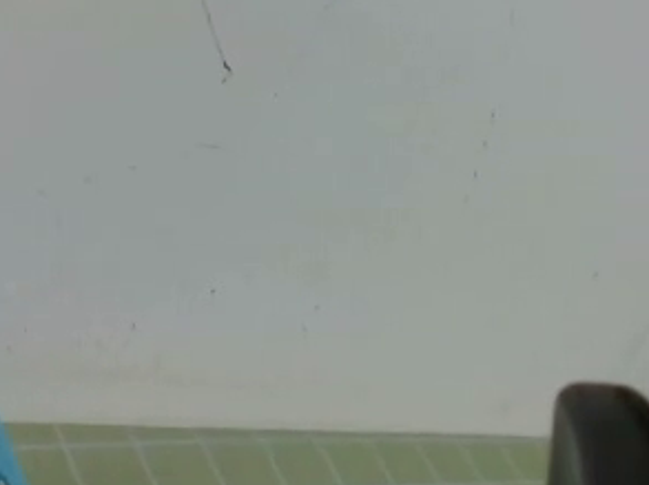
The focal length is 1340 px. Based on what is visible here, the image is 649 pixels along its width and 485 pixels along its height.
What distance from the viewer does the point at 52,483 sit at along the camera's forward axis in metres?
0.689

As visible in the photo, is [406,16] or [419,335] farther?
[419,335]

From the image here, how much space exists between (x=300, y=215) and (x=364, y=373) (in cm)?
15.6

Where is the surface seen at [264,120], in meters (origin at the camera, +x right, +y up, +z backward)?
(-0.030, 0.062, -0.682)

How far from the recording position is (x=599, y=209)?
0.863 meters

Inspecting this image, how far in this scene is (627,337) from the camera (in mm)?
974

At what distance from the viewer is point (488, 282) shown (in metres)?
0.858

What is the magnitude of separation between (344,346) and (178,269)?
0.148 meters

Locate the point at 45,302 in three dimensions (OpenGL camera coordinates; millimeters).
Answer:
(-143, -31, -694)

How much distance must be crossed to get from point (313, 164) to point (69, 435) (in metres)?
0.196

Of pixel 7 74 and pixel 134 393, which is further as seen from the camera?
pixel 134 393

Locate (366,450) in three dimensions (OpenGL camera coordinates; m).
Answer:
(0.027, -0.133, -0.873)

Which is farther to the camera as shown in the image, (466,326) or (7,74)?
(466,326)

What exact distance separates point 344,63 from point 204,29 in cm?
8.7

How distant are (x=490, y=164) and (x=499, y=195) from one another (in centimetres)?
2.9

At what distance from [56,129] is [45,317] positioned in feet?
0.397

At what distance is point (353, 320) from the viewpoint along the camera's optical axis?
0.821 metres

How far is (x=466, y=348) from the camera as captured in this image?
89.0 cm

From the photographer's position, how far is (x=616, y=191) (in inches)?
33.86

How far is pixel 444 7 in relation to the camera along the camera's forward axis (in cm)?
69.0

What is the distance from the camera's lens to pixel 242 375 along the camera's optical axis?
31.79 inches
